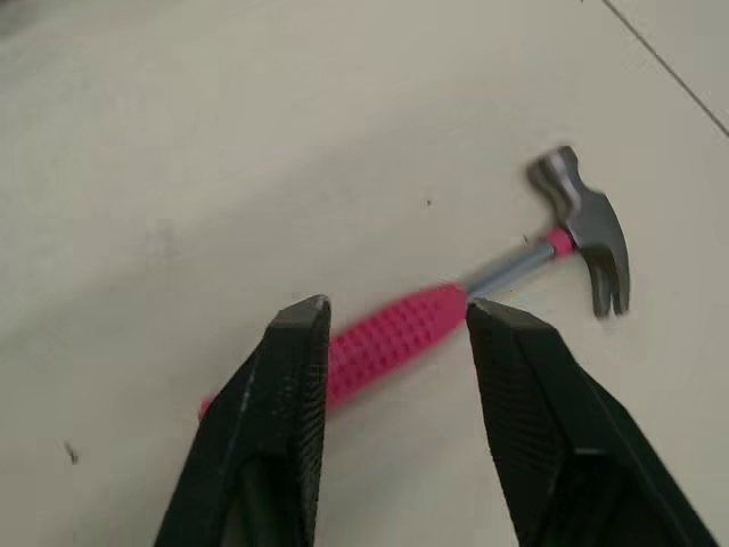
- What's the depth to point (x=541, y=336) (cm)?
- The distance from the camera to point (x=541, y=336) is 7.2 cm.
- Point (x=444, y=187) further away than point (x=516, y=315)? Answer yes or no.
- yes
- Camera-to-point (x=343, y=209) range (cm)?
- Seen from the camera, point (x=343, y=209) lies at a depth of 17.3 cm.
